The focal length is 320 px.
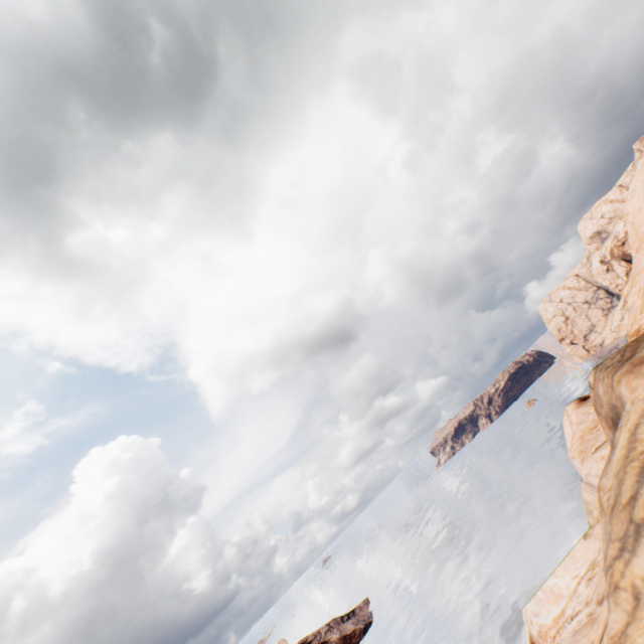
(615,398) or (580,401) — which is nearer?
(615,398)

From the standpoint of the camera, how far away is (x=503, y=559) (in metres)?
60.8

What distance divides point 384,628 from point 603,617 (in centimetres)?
9922

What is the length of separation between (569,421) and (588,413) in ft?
22.4

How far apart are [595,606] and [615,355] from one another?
781 cm

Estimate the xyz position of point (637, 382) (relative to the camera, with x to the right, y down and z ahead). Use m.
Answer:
(8.68, 1.67, 8.86)

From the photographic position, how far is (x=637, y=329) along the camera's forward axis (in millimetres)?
15633

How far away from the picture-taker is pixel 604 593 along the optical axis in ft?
31.0

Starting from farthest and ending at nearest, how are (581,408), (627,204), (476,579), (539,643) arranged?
(476,579)
(581,408)
(627,204)
(539,643)

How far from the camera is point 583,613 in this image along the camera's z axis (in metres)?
10.2

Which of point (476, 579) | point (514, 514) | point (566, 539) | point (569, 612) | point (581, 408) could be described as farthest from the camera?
point (514, 514)

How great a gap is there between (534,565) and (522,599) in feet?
21.4

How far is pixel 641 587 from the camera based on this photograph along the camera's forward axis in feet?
18.5

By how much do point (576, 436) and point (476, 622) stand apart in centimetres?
5151

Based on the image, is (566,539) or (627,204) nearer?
(627,204)

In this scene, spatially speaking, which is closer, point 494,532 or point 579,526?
point 579,526

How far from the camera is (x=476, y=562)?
224 ft

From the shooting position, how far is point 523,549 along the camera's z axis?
190ft

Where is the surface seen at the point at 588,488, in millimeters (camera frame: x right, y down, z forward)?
(12153, 7604, 14703)

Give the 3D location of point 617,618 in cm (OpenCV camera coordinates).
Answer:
(523, 525, 571)

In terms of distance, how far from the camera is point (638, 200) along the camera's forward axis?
17188 mm

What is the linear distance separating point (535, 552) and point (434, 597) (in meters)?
29.5

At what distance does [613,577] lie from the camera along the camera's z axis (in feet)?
20.4
